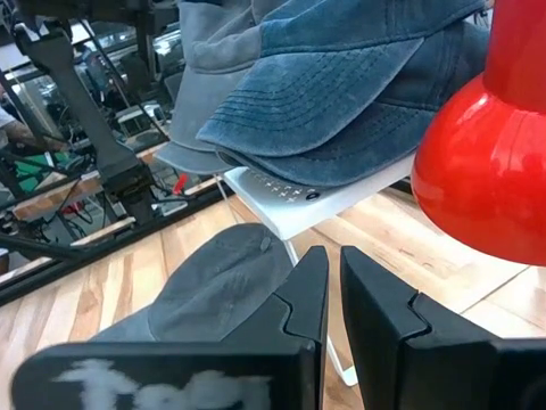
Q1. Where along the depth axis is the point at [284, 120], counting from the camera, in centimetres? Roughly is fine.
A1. About 22 centimetres.

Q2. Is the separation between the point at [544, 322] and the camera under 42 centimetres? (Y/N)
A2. Y.

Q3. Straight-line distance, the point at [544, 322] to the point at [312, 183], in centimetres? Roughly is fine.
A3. About 22 centimetres, straight-line.

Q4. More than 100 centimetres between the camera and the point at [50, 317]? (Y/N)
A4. N.

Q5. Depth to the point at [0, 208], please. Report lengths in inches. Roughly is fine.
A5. The depth is 72 inches.

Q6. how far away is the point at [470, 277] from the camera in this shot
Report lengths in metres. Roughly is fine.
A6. Roughly 0.34 metres.

